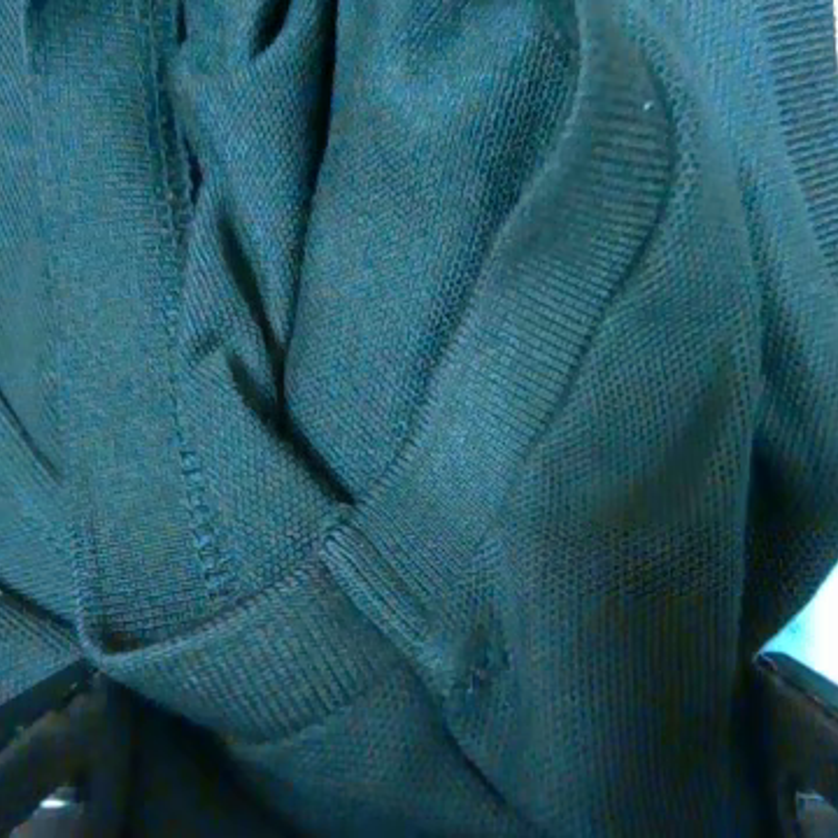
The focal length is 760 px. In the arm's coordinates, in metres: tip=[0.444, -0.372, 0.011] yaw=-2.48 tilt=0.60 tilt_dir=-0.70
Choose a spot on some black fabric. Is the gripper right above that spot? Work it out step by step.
Black fabric: at (336, 324)
Spot straight below the gripper: (433, 693)
Offset right in the image ≈ -0.011 m
Offset up in the image ≈ 0.046 m
Image right, in the arm's axes = (cos(yaw), sin(yaw)) = (cos(-2.48), sin(-2.48)) = (-0.789, -0.614)
Image up, in the arm's axes = (-sin(yaw), cos(yaw)) = (0.614, -0.789)
Move = offset right × image right + offset up × image up = -0.011 × (-0.789, -0.614) + 0.046 × (0.614, -0.789) = (0.037, -0.030) m
Goal = tip + move = (0.444, -0.372) + (0.037, -0.030) = (0.481, -0.402) m
Distance to move = √(0.037² + (-0.030)²) = 0.048 m
Lined up (within 0.02 m)? 0.048 ≥ 0.02, so no
